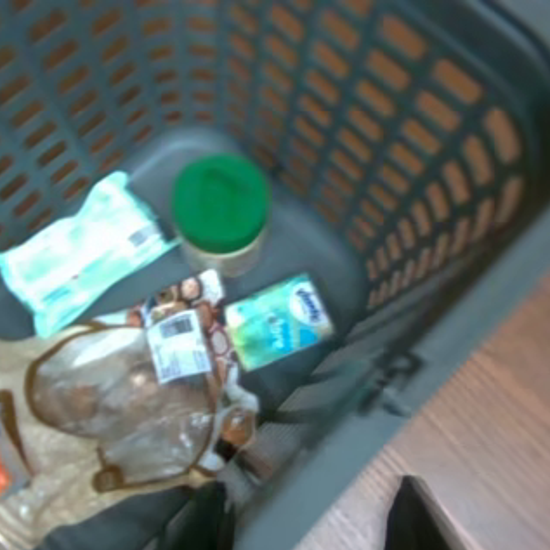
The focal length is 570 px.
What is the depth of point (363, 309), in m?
0.438
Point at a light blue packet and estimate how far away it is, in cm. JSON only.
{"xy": [104, 242], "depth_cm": 42.9}
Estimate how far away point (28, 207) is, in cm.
41.0
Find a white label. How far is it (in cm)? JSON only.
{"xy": [177, 344], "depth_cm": 41.2}
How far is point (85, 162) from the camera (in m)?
0.423
